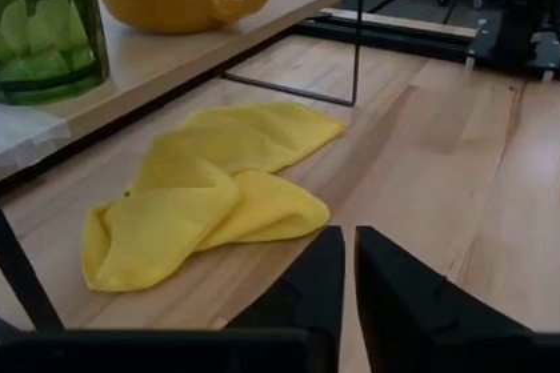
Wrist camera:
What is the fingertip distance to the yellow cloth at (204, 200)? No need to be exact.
9 inches

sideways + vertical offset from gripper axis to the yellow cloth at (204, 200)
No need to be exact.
left by 4 inches and down by 3 inches

